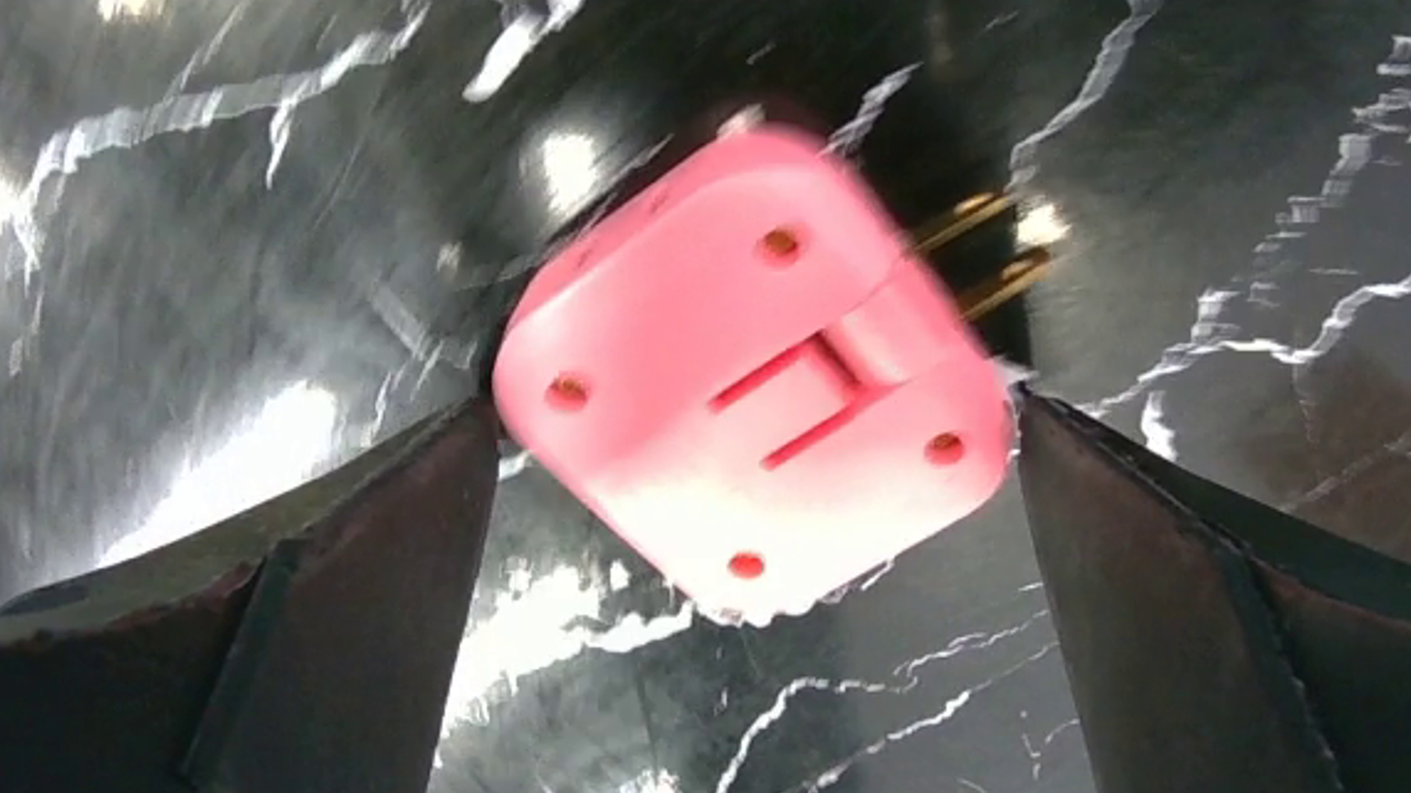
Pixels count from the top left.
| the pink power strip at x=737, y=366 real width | 6cm |
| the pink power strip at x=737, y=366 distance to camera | 13cm |
